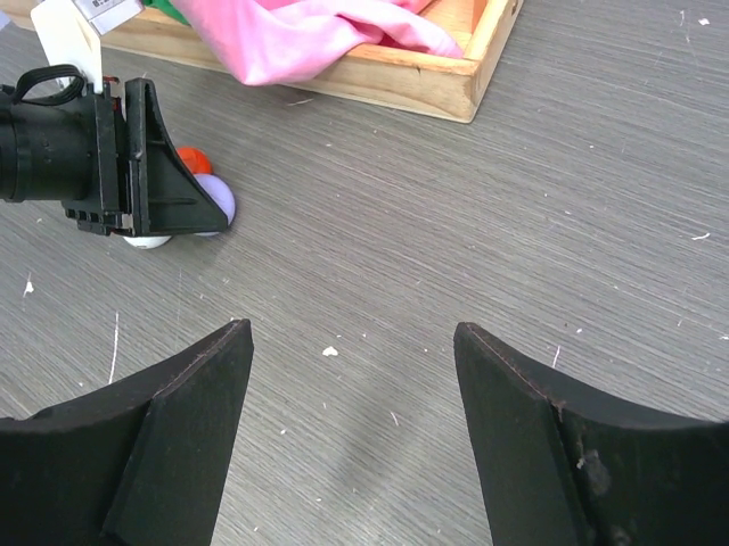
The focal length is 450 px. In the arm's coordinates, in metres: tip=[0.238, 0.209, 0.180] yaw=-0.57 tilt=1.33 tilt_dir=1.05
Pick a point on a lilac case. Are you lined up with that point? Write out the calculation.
Lilac case: pixel (222, 199)
Going straight down, the gripper lands at: (395, 411)
Offset right in the image: about -0.133 m
Offset up in the image: about 0.164 m
Image right, in the arm's axes = (cos(yaw), sin(yaw)) = (cos(-0.57), sin(-0.57)) = (0.842, -0.540)
Image up, in the arm's axes = (-sin(yaw), cos(yaw)) = (0.540, 0.842)
Move = offset right * image right + offset up * image up = -0.133 * (0.842, -0.540) + 0.164 * (0.540, 0.842) = (-0.023, 0.210) m
Goal = tip + move = (0.238, 0.209) + (-0.023, 0.210) = (0.215, 0.419) m
Length of the move = sqrt((-0.023)^2 + 0.210^2) = 0.211 m
Lined up (within 0.02 m)? 0.211 >= 0.02, so no
